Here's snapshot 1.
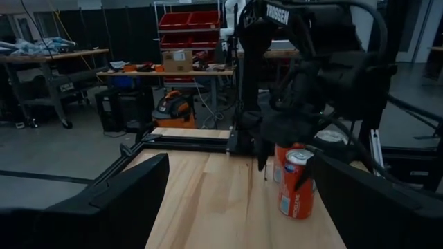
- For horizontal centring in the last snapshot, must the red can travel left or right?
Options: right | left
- left
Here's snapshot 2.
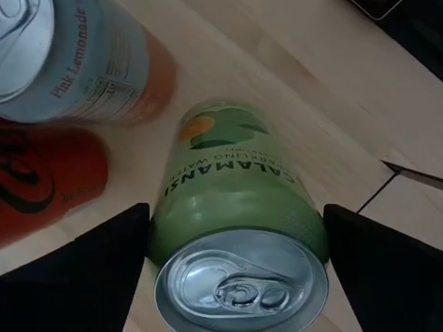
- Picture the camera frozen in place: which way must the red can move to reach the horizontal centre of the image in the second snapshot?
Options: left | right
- right
